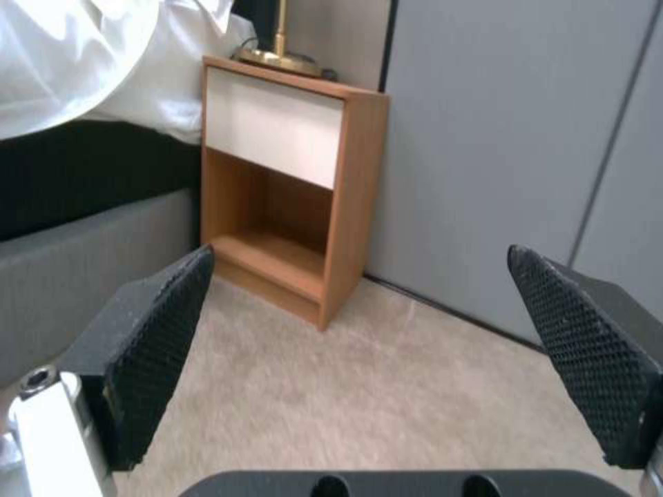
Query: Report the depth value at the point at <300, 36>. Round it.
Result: 104 cm
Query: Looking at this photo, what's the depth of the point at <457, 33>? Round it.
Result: 89 cm
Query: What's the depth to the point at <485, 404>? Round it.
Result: 75 cm
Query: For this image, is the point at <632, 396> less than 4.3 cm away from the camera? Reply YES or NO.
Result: NO
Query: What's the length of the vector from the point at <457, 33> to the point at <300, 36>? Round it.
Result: 46 cm
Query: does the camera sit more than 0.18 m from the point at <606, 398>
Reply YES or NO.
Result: NO
